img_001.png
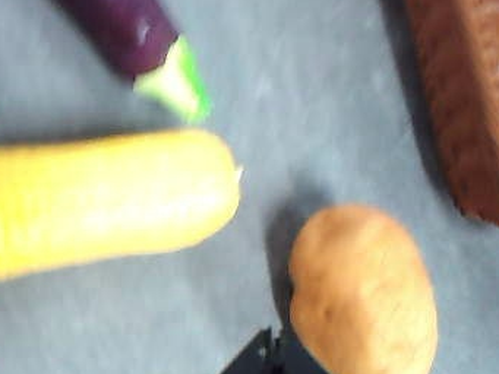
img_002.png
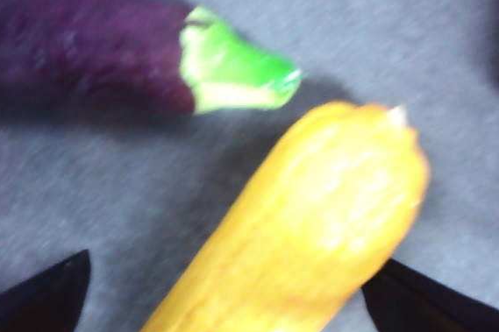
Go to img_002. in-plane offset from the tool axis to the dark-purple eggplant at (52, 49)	Left 45 millimeters; up 67 millimeters
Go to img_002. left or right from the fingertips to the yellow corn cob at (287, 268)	Right
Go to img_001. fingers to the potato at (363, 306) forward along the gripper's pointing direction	125 millimeters
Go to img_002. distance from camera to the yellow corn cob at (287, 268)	100 millimeters
